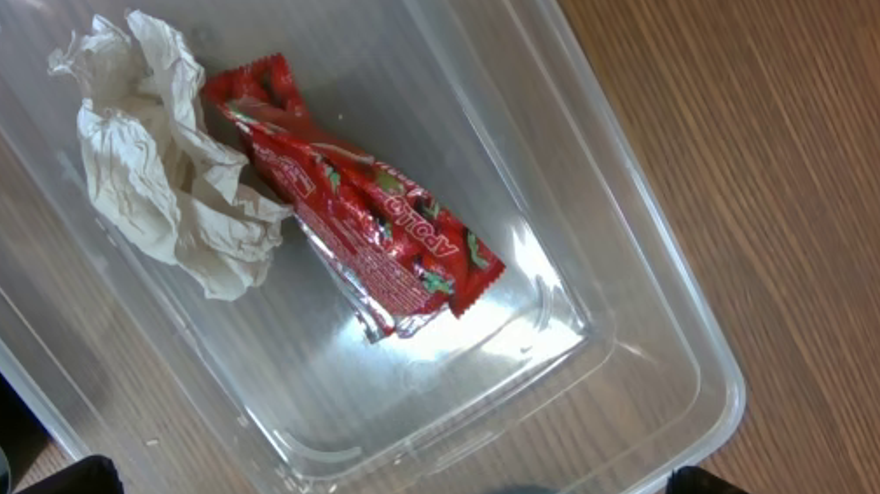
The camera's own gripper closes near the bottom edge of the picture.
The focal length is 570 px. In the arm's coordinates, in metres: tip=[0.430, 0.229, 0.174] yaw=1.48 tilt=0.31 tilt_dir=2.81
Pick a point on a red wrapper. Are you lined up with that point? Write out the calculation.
Red wrapper: pixel (414, 267)
Where the gripper would land: (366, 311)
Gap right in the image ~ 0.018 m
Gap up in the image ~ 0.021 m
Image right, in the arm's axes = (cos(yaw), sin(yaw)) = (cos(1.48), sin(1.48)) = (0.091, 0.996)
Image up, in the arm's axes = (-sin(yaw), cos(yaw)) = (-0.996, 0.091)
Move = gap right * image right + gap up * image up = 0.018 * (0.091, 0.996) + 0.021 * (-0.996, 0.091) = (-0.019, 0.020) m
Goal = tip + move = (0.430, 0.229) + (-0.019, 0.020) = (0.411, 0.249) m
Length of the move = sqrt((-0.019)**2 + 0.020**2) = 0.028 m
Lined up (within 0.02 m)? 0.028 >= 0.02, so no
